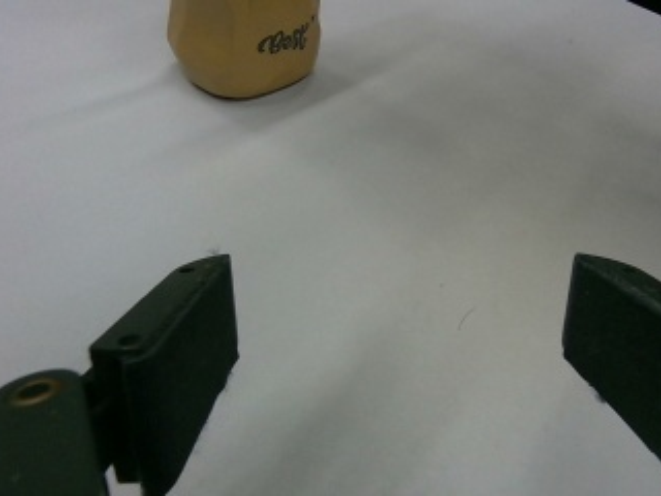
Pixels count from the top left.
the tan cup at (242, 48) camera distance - 230 mm
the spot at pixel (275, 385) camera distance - 154 mm
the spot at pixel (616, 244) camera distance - 216 mm
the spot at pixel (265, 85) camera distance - 252 mm
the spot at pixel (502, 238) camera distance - 210 mm
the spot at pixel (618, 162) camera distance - 261 mm
